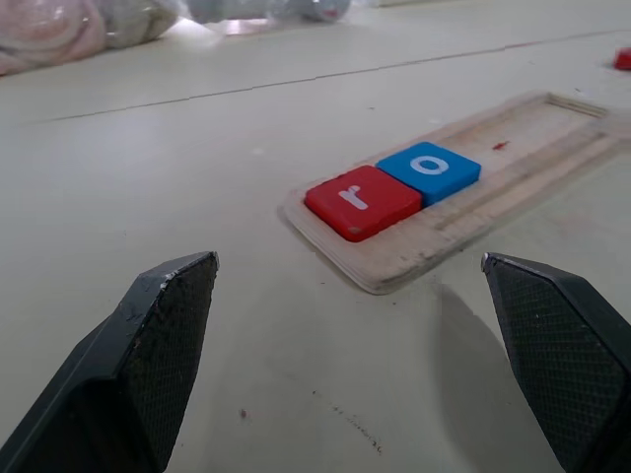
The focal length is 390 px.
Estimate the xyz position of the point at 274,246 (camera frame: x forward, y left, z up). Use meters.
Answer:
(0.140, 0.016, -0.003)

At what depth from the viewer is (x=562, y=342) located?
0.229 ft

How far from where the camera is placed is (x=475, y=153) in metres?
0.18

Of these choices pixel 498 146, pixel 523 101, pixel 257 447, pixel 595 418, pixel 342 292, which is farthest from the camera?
pixel 523 101

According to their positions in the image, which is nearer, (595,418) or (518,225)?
(595,418)

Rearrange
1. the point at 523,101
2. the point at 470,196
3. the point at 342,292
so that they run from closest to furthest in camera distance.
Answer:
the point at 342,292
the point at 470,196
the point at 523,101

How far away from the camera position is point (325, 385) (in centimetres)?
9.7

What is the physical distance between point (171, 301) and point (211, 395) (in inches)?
1.42

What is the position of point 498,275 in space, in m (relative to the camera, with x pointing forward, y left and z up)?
(0.094, -0.044, -0.009)

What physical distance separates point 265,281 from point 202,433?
0.05m

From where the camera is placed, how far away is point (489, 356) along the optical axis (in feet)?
0.32

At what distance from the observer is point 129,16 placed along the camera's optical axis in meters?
0.38

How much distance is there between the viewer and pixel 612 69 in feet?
0.81

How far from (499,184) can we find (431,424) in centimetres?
10.7

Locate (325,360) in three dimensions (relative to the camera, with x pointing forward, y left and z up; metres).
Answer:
(0.103, -0.002, -0.032)

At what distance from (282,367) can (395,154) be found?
4.27 inches

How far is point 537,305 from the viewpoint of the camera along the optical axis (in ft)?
0.26

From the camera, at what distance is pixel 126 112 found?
260mm

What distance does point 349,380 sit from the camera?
98 mm

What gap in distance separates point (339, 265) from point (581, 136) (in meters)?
0.14

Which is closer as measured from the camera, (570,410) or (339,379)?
(570,410)

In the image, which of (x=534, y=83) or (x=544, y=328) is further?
(x=534, y=83)

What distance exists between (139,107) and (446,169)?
214mm
